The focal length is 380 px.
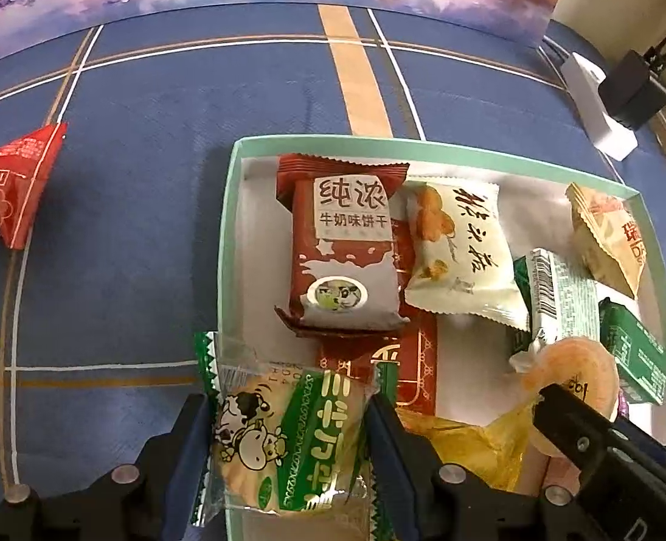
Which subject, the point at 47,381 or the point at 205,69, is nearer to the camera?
the point at 47,381

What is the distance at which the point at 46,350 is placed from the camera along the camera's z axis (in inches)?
5.57

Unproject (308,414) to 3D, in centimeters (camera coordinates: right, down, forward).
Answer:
(-0.7, 4.4, 10.7)

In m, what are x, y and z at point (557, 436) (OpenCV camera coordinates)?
(0.082, 0.055, 0.105)

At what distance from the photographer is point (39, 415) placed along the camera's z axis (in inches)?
5.09

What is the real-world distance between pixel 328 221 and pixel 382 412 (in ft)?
0.255

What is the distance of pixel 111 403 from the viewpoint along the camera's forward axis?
14.0 cm

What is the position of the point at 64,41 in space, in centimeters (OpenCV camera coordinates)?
(-22.7, -21.7, 22.3)

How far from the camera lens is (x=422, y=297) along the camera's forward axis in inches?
5.85

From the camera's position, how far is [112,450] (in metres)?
0.132

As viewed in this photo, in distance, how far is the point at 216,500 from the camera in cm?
9.6

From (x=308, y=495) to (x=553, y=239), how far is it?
0.687 ft

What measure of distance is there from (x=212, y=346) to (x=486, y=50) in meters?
0.345

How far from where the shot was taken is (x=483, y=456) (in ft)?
0.385

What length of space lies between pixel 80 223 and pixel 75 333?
0.204 feet

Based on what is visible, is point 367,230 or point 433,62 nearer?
point 367,230

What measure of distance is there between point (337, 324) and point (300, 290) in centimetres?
1.8

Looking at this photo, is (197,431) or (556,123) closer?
(197,431)

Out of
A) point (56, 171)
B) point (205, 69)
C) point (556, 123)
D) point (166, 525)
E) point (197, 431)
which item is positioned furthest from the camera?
point (556, 123)

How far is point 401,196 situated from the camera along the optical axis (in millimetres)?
182

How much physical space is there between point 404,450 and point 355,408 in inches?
1.15

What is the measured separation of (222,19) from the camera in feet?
0.807

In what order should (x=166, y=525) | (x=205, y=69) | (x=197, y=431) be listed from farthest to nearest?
(x=205, y=69), (x=197, y=431), (x=166, y=525)
